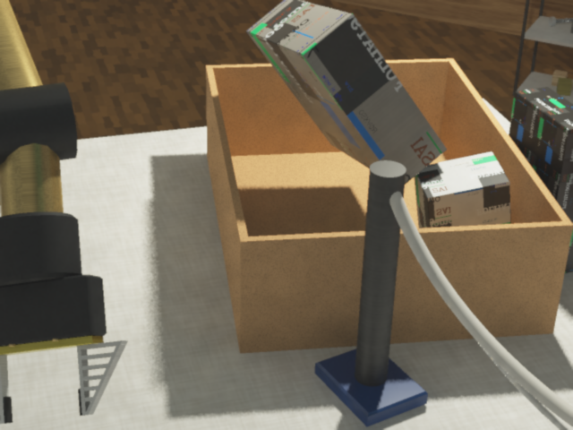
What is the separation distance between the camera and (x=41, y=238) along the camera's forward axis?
758mm

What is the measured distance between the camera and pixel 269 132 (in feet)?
4.34

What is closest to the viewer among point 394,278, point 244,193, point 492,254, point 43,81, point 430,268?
point 430,268

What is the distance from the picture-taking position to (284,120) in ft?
4.32

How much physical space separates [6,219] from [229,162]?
0.34m

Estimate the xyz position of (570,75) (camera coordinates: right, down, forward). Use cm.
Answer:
(90.3, -44.2, 344.5)

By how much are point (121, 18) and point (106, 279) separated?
2831mm

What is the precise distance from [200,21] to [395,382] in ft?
9.80

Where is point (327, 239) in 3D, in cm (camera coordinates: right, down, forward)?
(3.6, 2.1, 94.5)

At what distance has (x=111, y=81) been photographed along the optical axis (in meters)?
3.30

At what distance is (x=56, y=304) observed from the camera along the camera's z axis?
762 millimetres

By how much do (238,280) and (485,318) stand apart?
23.6 cm

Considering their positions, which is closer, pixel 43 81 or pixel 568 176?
pixel 568 176

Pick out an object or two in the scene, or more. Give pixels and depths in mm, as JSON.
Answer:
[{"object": "box", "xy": [463, 193], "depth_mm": 1015}]

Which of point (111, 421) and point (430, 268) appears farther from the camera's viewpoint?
point (111, 421)

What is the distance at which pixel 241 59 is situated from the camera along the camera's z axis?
348.9 cm

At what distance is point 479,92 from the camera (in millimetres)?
3307

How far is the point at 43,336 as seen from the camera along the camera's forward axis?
76.1 cm
